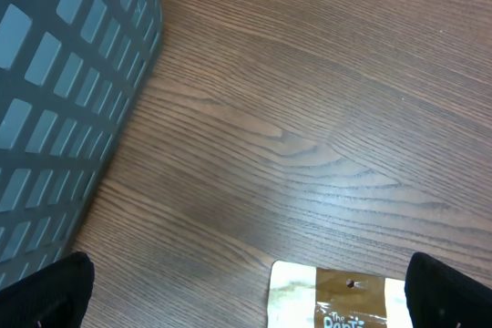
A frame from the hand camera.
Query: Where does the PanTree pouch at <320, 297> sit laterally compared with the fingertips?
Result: It comes to 0.072 m right.
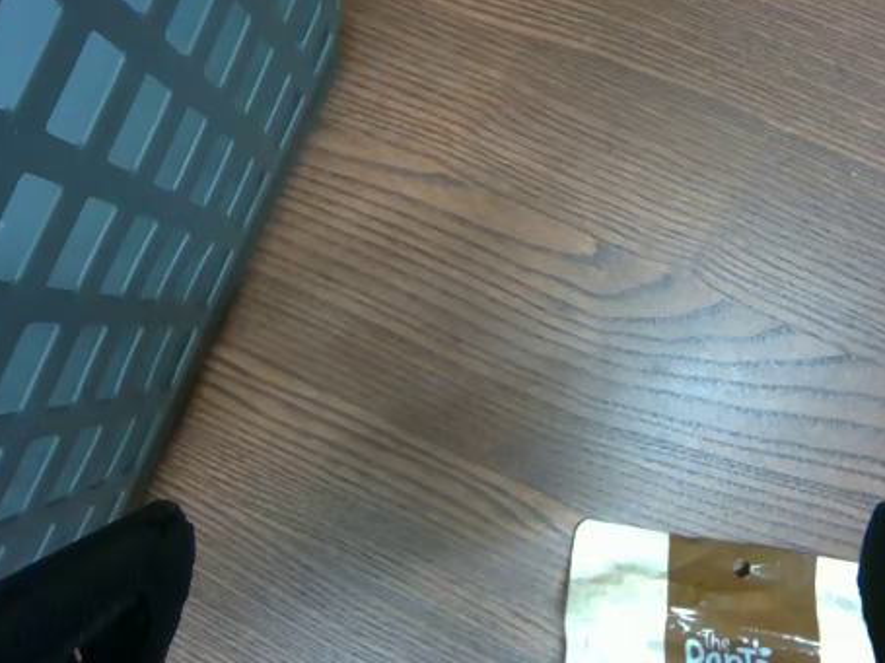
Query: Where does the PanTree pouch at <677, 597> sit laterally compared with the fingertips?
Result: It comes to 0.072 m right.
